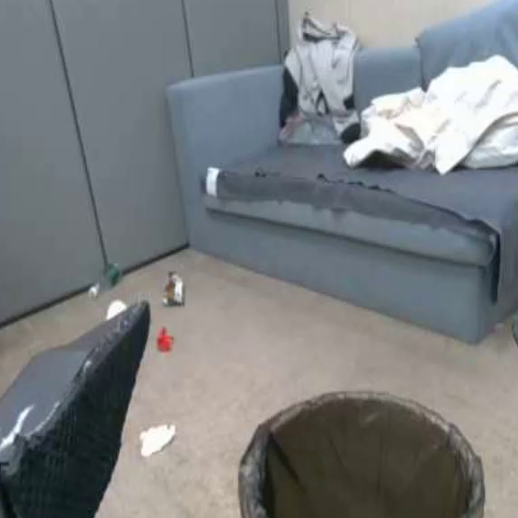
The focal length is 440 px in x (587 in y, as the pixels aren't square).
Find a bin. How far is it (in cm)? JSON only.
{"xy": [362, 503], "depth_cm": 61.1}
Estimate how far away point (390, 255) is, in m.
1.230
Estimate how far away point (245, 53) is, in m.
2.046
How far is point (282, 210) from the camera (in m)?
1.475
